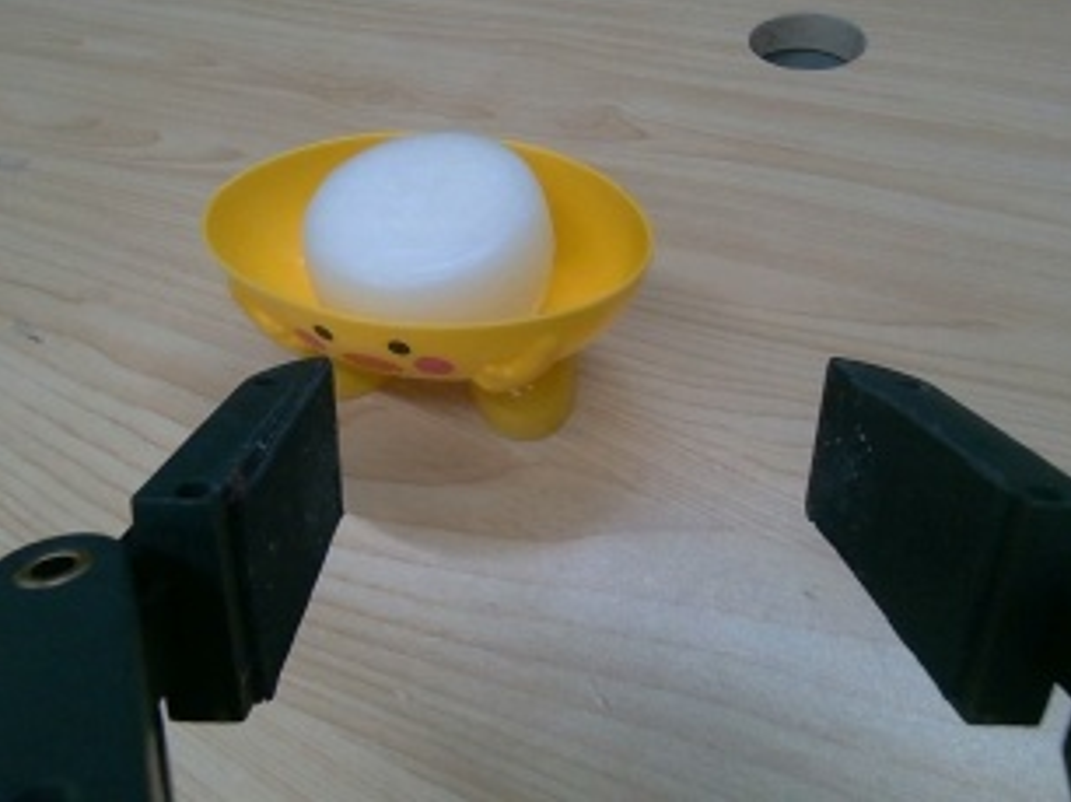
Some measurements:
Tell me how wide the white rounded block at x=428, y=225 is. [m]
Answer:
0.064
Looking at this photo, what's the depth of the white rounded block at x=428, y=225 in m?
Answer:
0.187
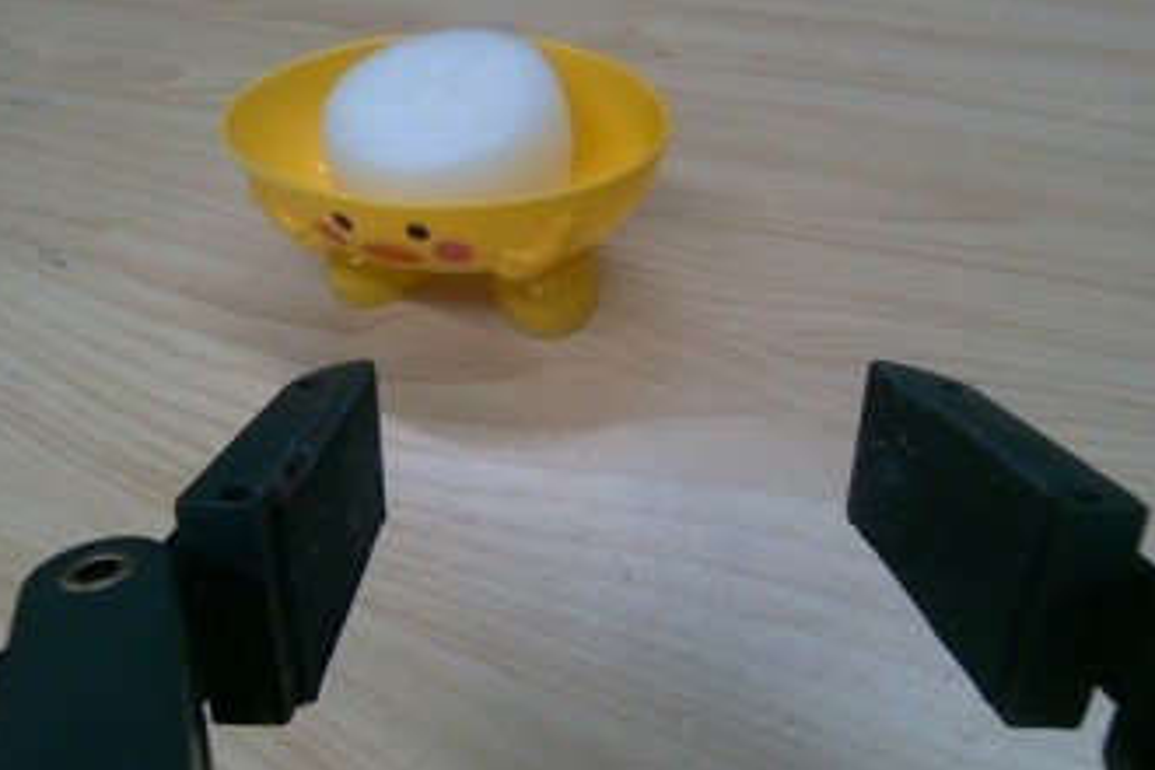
Tell me how wide the white soap bar at x=449, y=113 is. [m]
Answer:
0.063
Looking at this photo, what's the depth of the yellow dish at x=453, y=229 in m?
Answer:
0.182
